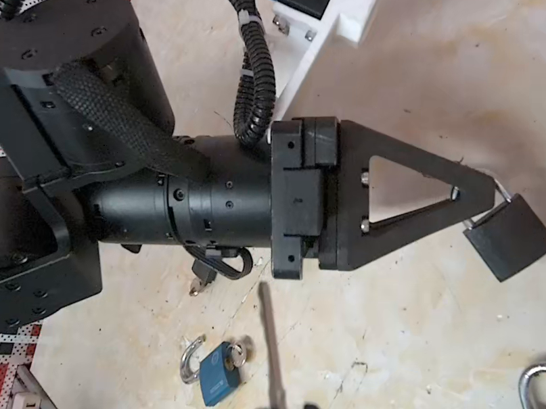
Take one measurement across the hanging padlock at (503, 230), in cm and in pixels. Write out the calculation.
Real span ≈ 3.1 cm
Edge pixels: (477, 251), (531, 209)
Span in pixels = sqrt((531 - 477)^2 + (251 - 209)^2) = 68 px
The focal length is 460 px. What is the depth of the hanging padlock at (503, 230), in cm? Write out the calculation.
Depth = focal length * real span / span in pixels = 460 * 3.1 / 68 = 21.0 cm
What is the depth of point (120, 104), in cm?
17.9
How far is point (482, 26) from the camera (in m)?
0.292
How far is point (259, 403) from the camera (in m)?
0.351
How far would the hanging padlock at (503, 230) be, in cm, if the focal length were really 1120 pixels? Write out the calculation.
Depth = focal length * real span / span in pixels = 1120 * 3.1 / 68 = 51.1 cm
